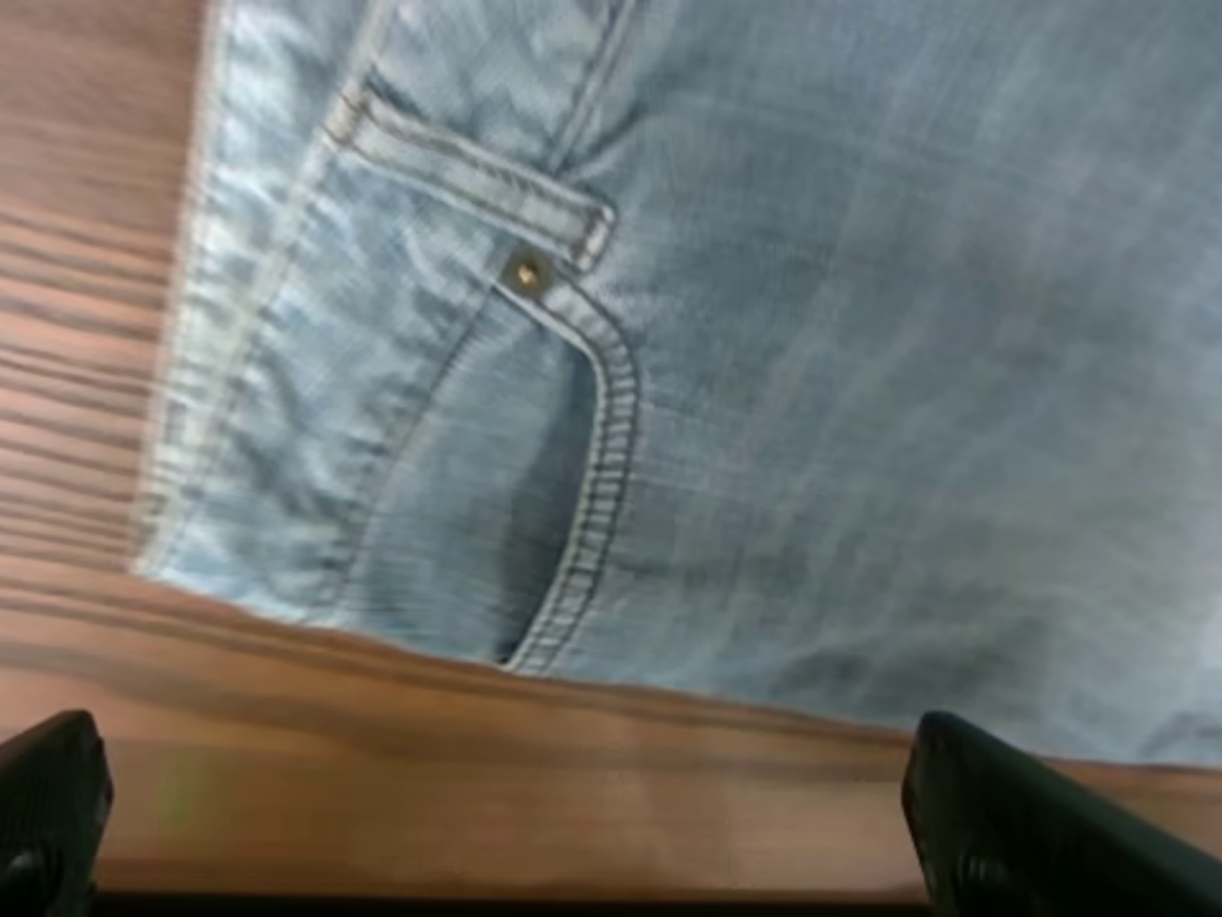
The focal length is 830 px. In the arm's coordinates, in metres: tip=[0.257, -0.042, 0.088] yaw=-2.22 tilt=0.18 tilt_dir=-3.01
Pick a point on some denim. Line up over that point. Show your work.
Denim: at (864, 459)
Spot straight below the gripper: (453, 360)
Error right in the picture ~ 0.104 m
Error up in the picture ~ -0.036 m
Picture right, in the arm's axes = (cos(yaw), sin(yaw)) = (cos(-2.22), sin(-2.22)) = (-0.605, -0.797)
Picture up, in the arm's axes = (-sin(yaw), cos(yaw)) = (0.797, -0.605)
Move = error right * picture right + error up * picture up = 0.104 * (-0.605, -0.797) + (-0.036) * (0.797, -0.605) = (-0.092, -0.061) m
New position = tip + move = (0.257, -0.042) + (-0.092, -0.061) = (0.165, -0.103) m
Length of the move = sqrt((-0.092)**2 + (-0.061)**2) = 0.110 m
Lined up to begin with (within 0.02 m)? 0.110 >= 0.02, so no
